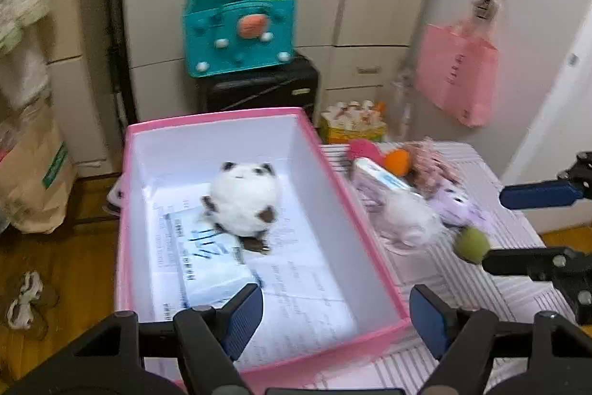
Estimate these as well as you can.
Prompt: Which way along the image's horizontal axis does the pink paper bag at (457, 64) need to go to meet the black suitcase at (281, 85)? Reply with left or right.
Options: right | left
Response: left

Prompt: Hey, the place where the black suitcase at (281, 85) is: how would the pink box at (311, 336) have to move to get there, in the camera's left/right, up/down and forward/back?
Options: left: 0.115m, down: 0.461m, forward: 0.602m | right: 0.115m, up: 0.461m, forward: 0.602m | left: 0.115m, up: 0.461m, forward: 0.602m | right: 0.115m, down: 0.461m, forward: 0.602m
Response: left: 0.115m, up: 0.461m, forward: 0.602m

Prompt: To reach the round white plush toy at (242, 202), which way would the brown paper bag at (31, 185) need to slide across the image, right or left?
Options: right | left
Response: right

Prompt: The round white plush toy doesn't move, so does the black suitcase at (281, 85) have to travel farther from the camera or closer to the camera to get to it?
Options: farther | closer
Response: closer

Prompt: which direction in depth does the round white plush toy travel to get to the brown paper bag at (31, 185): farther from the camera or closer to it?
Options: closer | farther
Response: farther

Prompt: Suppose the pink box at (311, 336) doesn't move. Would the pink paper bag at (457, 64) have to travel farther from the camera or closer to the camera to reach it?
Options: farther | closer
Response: closer

